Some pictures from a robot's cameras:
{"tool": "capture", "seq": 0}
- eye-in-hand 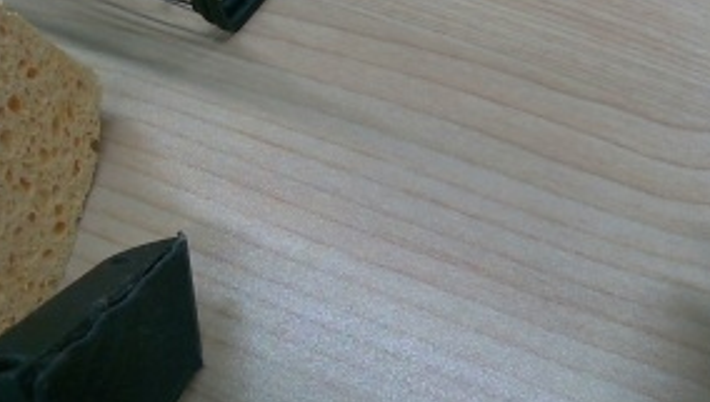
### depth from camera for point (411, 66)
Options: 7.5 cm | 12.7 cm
12.7 cm

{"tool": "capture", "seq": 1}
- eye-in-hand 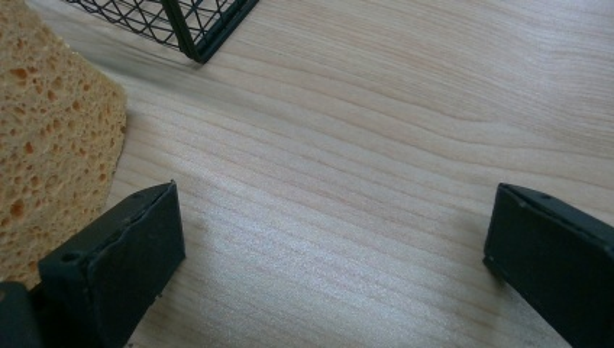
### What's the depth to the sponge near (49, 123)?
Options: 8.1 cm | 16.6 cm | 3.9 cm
8.1 cm

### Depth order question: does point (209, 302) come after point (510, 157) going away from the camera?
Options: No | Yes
No

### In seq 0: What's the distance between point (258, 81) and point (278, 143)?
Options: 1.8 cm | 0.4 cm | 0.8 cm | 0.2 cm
1.8 cm

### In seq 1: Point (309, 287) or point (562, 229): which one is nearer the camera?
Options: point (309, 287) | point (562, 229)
point (562, 229)

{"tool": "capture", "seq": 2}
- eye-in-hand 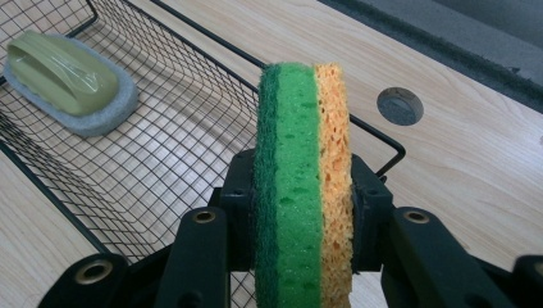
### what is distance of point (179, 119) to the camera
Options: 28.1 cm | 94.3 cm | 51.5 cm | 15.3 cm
28.1 cm

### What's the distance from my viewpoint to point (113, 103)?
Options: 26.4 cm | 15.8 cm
26.4 cm

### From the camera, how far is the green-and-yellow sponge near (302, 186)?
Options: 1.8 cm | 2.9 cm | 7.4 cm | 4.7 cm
7.4 cm

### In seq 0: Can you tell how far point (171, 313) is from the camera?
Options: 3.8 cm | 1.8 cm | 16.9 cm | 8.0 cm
8.0 cm

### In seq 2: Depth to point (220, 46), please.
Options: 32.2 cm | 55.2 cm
32.2 cm

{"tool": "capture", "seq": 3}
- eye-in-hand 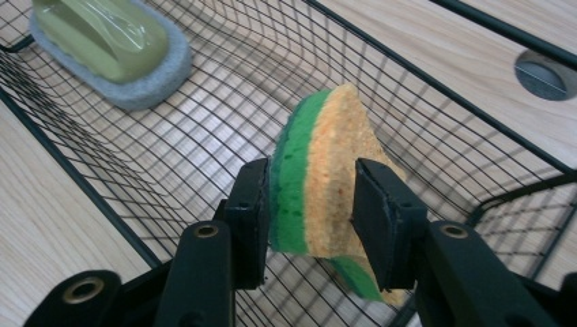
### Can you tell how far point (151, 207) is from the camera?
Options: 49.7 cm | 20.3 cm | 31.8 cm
20.3 cm

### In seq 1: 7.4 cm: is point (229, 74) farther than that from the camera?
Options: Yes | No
Yes

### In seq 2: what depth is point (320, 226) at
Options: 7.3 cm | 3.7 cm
7.3 cm

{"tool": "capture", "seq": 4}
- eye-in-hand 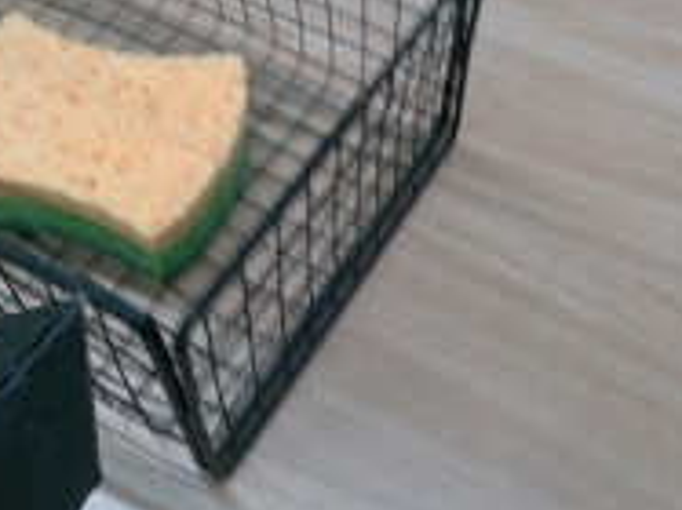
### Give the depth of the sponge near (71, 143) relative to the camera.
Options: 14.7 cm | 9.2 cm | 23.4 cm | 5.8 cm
23.4 cm

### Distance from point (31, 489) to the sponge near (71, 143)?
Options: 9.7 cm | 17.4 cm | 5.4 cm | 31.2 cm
17.4 cm

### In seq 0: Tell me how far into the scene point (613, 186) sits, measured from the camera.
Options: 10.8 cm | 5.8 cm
10.8 cm

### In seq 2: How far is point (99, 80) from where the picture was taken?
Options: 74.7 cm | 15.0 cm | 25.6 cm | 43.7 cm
25.6 cm

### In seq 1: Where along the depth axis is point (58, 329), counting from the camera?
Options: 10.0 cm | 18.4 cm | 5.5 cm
5.5 cm

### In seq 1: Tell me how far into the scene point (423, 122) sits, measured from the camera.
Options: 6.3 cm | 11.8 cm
11.8 cm

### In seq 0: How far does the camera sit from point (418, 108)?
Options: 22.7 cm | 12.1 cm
12.1 cm

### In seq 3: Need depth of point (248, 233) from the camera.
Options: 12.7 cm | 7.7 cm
7.7 cm

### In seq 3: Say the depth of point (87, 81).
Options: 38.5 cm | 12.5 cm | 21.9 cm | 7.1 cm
21.9 cm

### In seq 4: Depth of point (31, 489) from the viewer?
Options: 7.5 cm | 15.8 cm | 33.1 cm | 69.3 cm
7.5 cm

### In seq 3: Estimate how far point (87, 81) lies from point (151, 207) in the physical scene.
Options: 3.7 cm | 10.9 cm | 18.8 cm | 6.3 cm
10.9 cm

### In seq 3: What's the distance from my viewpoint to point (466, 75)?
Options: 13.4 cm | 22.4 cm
22.4 cm

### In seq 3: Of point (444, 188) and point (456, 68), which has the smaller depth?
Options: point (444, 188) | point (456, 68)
point (444, 188)

